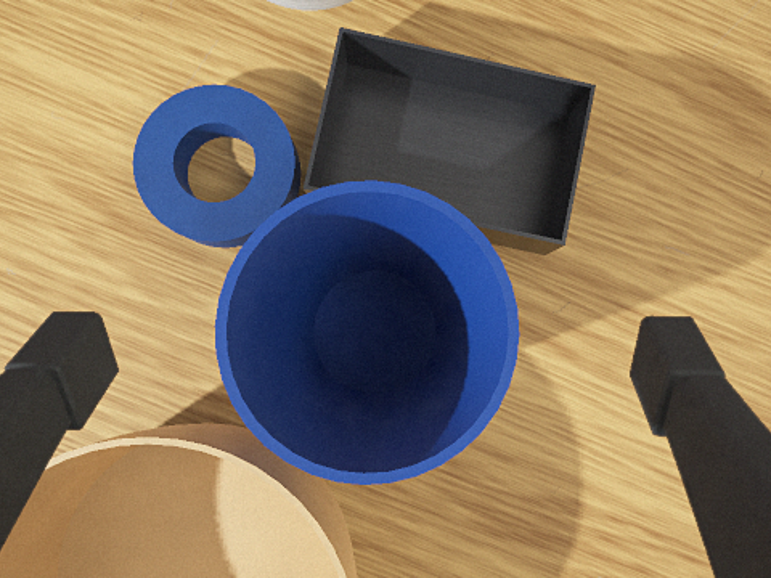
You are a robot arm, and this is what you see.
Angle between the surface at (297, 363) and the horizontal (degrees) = 83
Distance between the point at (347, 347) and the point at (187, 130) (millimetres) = 107
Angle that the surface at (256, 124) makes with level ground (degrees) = 0
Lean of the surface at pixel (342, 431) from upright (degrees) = 7
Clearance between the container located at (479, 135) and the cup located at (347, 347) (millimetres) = 15
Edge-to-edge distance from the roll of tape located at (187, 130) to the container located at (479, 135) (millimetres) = 7
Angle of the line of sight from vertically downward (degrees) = 4
